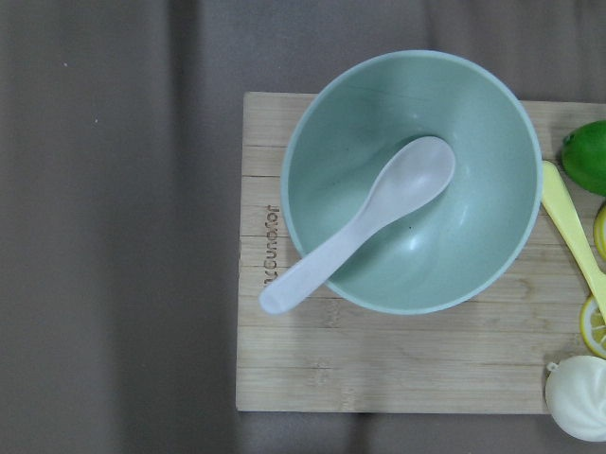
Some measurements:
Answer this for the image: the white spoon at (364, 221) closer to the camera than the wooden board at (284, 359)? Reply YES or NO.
YES.
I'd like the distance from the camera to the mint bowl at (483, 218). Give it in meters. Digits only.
0.256
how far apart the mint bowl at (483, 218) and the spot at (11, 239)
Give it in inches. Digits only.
13.3
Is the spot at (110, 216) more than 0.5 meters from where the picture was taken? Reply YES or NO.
NO.
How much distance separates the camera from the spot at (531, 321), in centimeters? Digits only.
33.1
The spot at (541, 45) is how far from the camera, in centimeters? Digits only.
34.5
